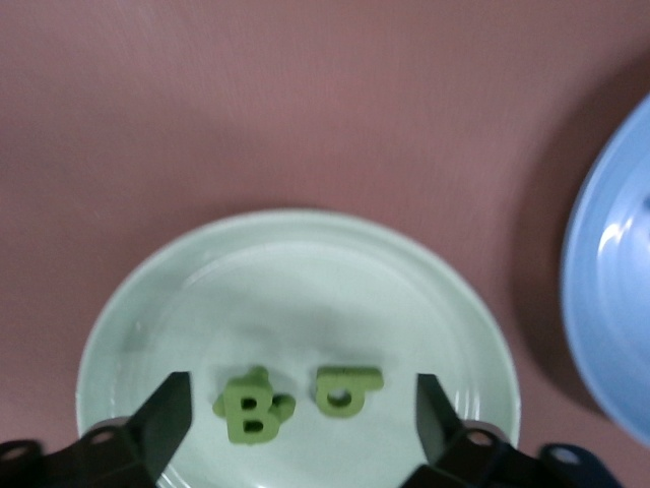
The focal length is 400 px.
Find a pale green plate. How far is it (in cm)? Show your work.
Location: (291, 292)
Edge pixels: (85, 349), (507, 349)
Apparent size = 507 - 85 = 422 px
True size ~ 17.8 cm
Depth = focal length * true size / apparent size = 400 * 17.8 / 422 = 16.9 cm
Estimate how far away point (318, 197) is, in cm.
18.1
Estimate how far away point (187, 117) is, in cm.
17.5
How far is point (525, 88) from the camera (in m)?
0.171
